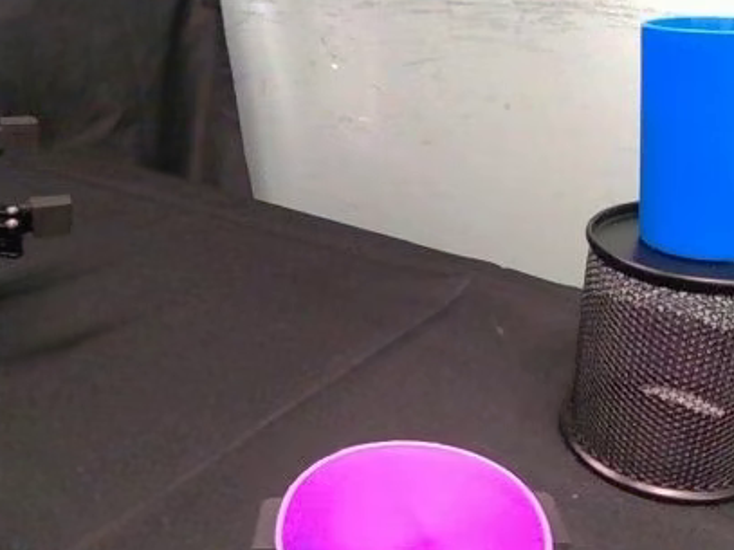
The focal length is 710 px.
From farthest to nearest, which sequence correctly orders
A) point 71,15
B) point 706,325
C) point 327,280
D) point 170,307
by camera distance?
point 71,15 → point 327,280 → point 170,307 → point 706,325

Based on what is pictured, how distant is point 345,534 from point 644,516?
16.5cm

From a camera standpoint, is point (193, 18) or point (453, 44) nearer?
point (453, 44)

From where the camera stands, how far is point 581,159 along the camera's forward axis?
0.75m

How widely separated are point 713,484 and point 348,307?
229 mm

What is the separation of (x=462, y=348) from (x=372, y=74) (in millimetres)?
567

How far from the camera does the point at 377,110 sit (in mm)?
897

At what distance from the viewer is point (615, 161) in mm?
727

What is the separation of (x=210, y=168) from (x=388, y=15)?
0.32m

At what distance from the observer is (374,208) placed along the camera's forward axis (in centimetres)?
96.0

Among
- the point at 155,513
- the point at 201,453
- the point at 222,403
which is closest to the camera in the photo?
the point at 155,513

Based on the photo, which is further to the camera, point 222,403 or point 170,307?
point 170,307

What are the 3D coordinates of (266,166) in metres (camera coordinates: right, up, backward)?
(-0.151, 0.162, -1.063)

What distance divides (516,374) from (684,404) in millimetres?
112

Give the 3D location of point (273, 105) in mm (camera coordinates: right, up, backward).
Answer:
(-133, 241, -1011)

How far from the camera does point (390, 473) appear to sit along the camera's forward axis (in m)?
0.16

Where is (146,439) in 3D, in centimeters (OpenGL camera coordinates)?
(-10.1, -7.5, -32.3)

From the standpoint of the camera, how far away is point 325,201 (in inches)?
39.89

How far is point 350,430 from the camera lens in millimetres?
329

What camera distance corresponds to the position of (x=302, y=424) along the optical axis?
1.091 feet

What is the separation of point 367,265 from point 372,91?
1.471 ft

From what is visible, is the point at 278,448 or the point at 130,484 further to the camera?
the point at 278,448

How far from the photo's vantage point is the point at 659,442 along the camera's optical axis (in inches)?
10.96
